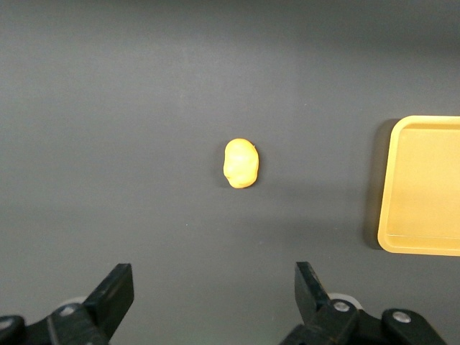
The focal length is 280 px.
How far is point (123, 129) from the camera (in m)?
0.56
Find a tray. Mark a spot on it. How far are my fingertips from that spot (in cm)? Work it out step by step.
Where the fingertips would meet: at (214, 280), depth ≈ 16.4 cm
Tray: at (423, 186), depth ≈ 52.5 cm
Ahead = object depth - fingertip depth = 52.5 - 16.4 = 36.1 cm
Right of the fingertips ≈ 37.5 cm
Down from the fingertips ≈ -4.1 cm
Straight-line distance = sqrt(ahead^2 + right^2 + down^2) = sqrt(36.1^2 + 37.5^2 + (-4.1)^2) = 52.2 cm
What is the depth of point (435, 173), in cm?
52.0
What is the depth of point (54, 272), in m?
0.63
